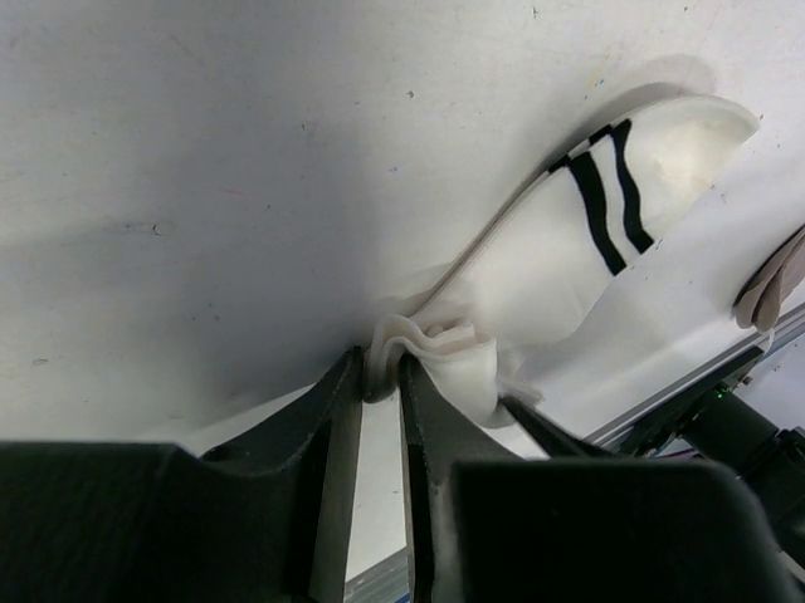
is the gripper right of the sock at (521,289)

nope

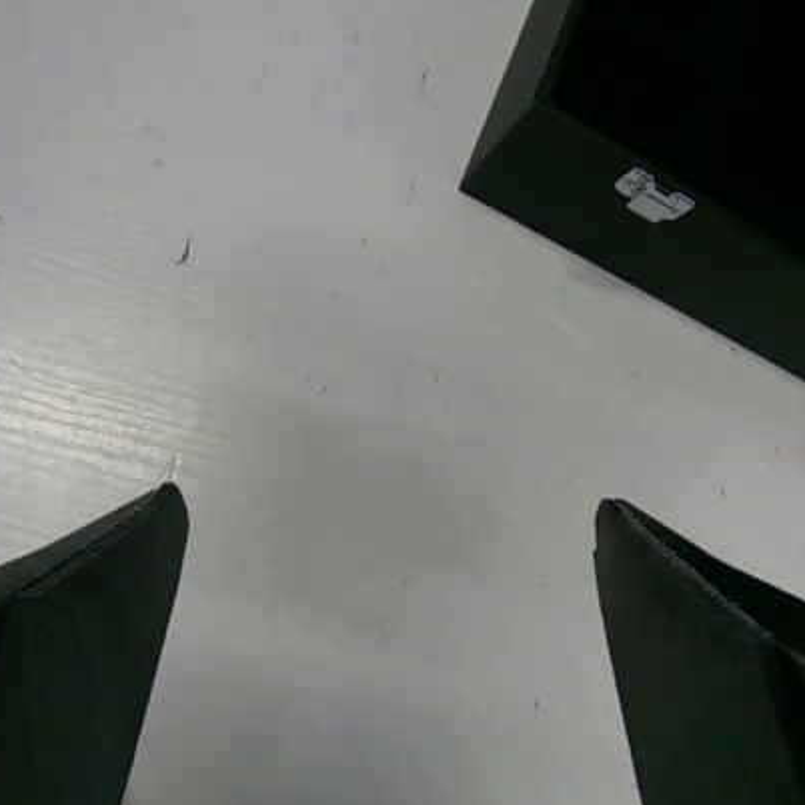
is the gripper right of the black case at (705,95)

nope

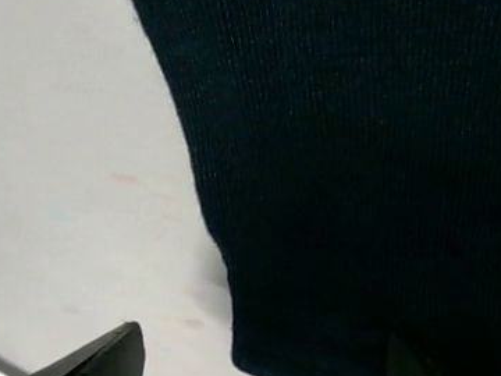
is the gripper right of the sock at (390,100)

nope

